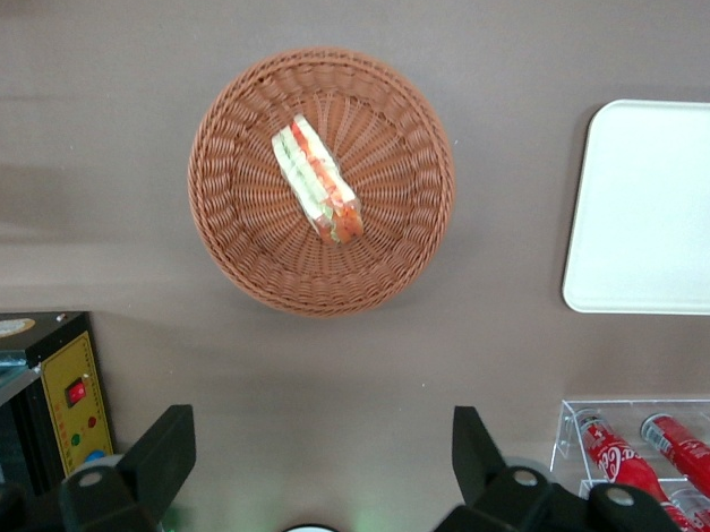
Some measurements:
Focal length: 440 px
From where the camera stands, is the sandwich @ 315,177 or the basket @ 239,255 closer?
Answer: The sandwich
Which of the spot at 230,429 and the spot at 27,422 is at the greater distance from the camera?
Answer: The spot at 230,429
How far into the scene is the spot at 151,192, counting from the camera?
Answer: 0.538 meters
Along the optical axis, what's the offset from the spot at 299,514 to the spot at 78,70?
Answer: -0.168 meters
